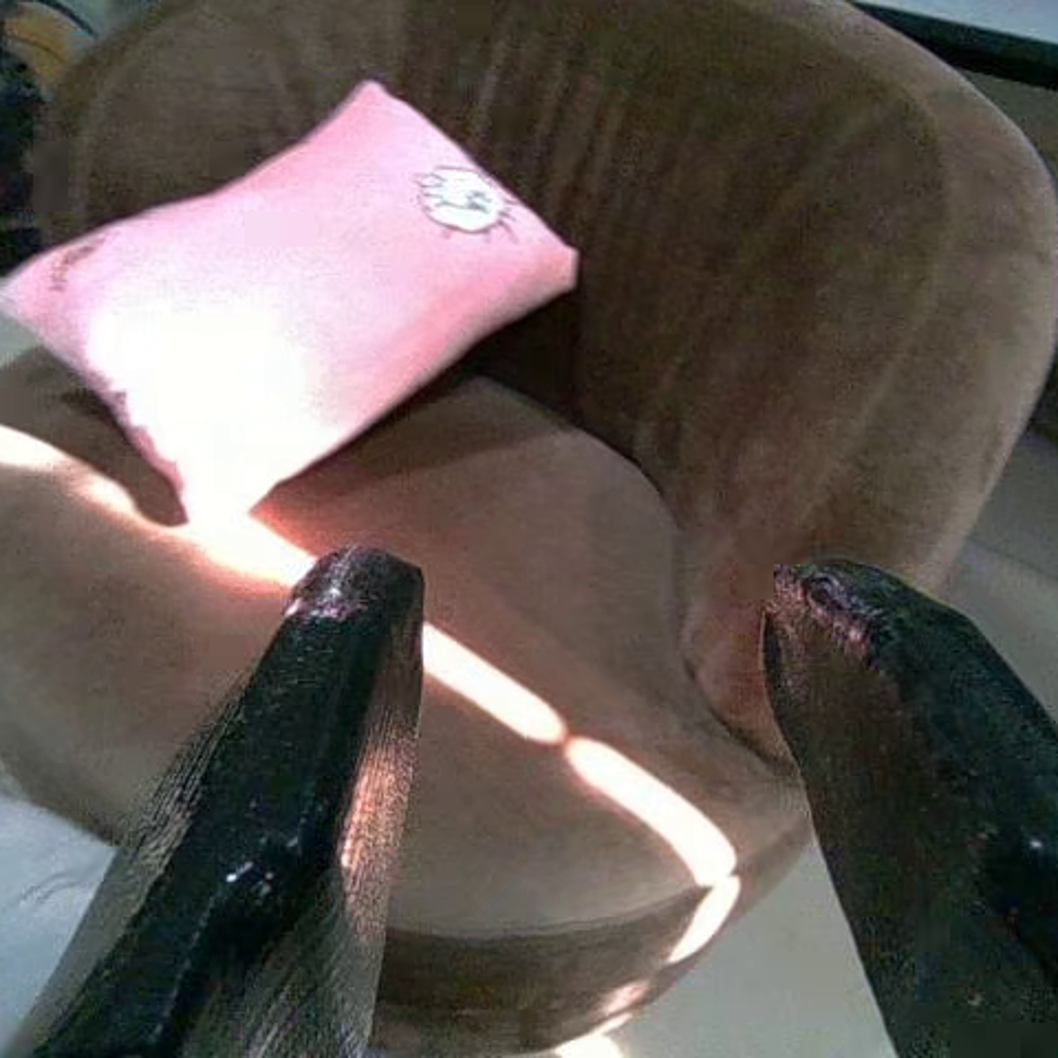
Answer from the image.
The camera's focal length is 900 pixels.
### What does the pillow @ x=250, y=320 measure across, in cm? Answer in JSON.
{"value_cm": 22.5}

